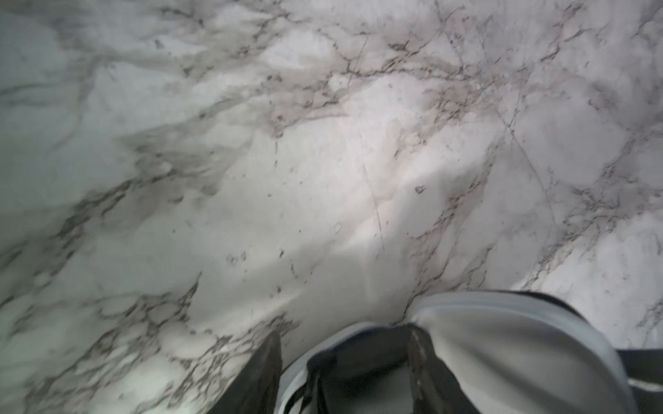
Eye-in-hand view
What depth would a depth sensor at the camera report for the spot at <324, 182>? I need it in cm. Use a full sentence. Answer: Relative to the camera, the spot at <324, 182> sits at a depth of 13.9 centimetres.
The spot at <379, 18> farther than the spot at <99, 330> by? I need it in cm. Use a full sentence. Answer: The front-to-back separation from the spot at <99, 330> back to the spot at <379, 18> is 5.0 centimetres.
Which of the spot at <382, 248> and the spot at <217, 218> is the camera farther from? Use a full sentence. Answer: Comparing how far the spot at <382, 248> and the spot at <217, 218> are from the camera, the farther is the spot at <382, 248>.
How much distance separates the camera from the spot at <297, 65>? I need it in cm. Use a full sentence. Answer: In this image, the depth of the spot at <297, 65> is roughly 13.7 centimetres.
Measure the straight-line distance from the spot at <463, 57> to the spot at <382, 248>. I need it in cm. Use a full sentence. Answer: The spot at <463, 57> and the spot at <382, 248> are 14.9 centimetres apart.
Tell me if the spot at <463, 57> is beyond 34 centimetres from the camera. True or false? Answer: False
